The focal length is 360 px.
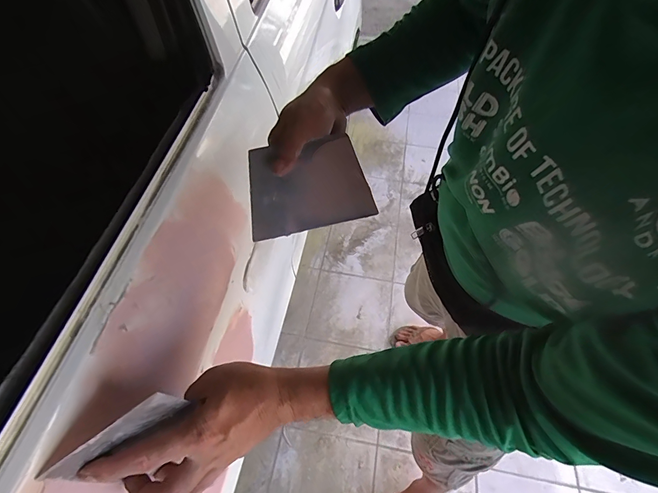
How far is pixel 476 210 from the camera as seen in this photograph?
12.23 inches

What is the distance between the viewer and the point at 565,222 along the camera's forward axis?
22.7 centimetres

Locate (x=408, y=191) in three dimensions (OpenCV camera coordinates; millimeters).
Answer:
(406, -283, 1841)

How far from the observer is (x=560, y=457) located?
284 millimetres

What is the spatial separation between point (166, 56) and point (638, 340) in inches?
23.72

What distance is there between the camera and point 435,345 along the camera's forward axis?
34.6 cm

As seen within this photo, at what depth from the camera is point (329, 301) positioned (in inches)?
57.04

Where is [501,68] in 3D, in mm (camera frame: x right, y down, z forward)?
(127, -131, 263)

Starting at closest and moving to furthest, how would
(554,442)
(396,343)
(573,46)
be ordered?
1. (573,46)
2. (554,442)
3. (396,343)

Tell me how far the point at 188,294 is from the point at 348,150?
24.7 cm

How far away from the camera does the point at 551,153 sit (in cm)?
22.0

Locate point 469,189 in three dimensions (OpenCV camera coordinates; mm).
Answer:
(122, -50, 313)

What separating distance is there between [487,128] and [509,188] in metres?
0.066

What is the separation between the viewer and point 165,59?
51.4 centimetres

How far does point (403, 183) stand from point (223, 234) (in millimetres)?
1520

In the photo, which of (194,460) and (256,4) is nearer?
(194,460)

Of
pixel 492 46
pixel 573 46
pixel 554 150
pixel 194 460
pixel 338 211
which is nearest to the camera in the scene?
pixel 573 46

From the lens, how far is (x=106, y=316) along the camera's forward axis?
0.326 metres

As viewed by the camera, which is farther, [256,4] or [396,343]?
[396,343]

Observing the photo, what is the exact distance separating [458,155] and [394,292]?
1.119 meters

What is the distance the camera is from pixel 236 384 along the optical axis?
0.326 m

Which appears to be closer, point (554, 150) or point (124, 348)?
point (554, 150)

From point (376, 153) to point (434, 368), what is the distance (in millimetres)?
1817
